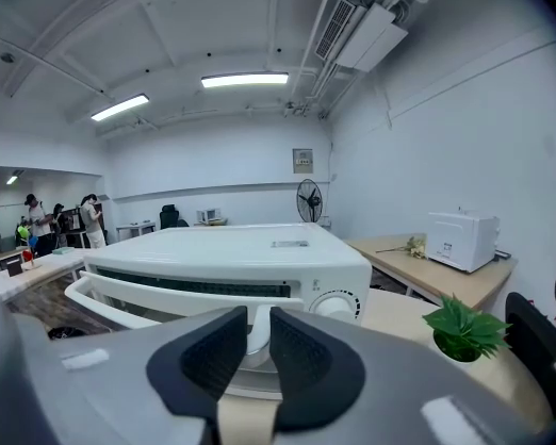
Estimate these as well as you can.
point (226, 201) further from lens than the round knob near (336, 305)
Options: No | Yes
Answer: Yes
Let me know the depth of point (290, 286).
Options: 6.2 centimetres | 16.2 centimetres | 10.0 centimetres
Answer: 16.2 centimetres
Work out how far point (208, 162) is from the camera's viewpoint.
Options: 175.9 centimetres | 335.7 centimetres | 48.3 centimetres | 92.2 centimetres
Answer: 335.7 centimetres
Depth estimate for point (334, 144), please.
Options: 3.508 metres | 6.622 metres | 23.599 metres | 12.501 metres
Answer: 3.508 metres
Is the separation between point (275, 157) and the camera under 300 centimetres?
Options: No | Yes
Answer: No
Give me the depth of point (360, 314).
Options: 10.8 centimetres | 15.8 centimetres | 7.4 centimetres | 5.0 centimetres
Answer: 15.8 centimetres
